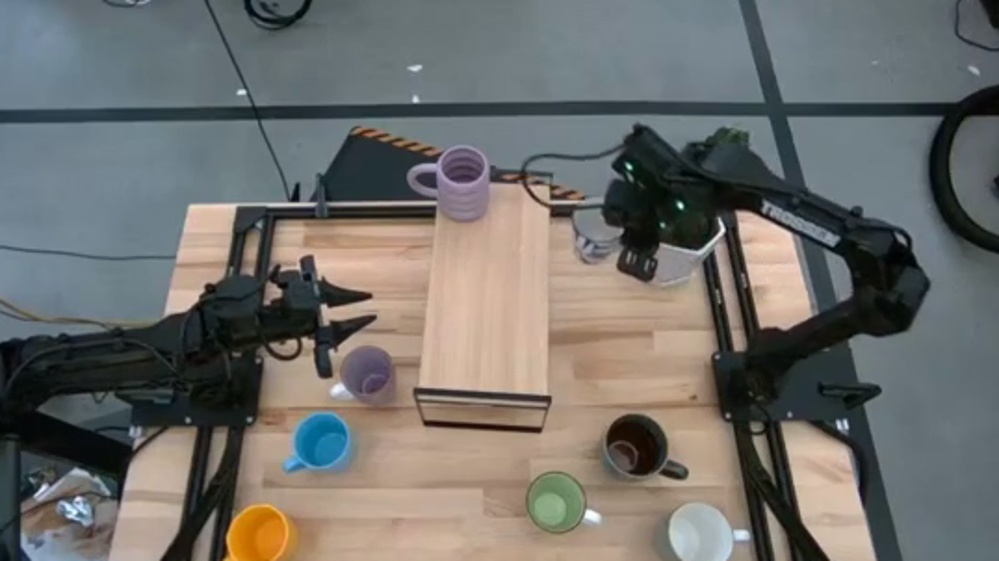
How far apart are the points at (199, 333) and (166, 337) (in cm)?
4.2
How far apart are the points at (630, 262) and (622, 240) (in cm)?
5.6
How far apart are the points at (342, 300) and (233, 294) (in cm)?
17.4
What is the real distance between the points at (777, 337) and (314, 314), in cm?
69.4
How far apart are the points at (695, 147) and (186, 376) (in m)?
0.785
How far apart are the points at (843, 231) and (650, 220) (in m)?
0.245
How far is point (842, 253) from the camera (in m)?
0.672
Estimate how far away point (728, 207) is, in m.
0.717
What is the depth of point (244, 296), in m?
0.765
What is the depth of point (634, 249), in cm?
84.6
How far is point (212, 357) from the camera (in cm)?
82.3
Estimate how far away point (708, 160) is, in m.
0.701
